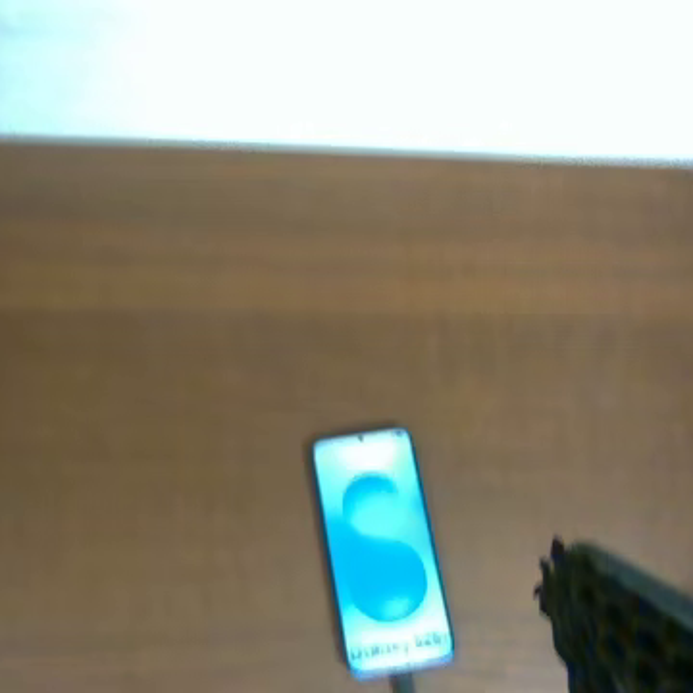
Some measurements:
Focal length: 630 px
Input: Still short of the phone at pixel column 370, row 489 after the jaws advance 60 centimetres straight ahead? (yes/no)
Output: no
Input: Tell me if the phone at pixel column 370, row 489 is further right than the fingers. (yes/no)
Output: yes
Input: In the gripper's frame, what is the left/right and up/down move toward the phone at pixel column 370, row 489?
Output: right by 7.2 centimetres, then down by 21.7 centimetres
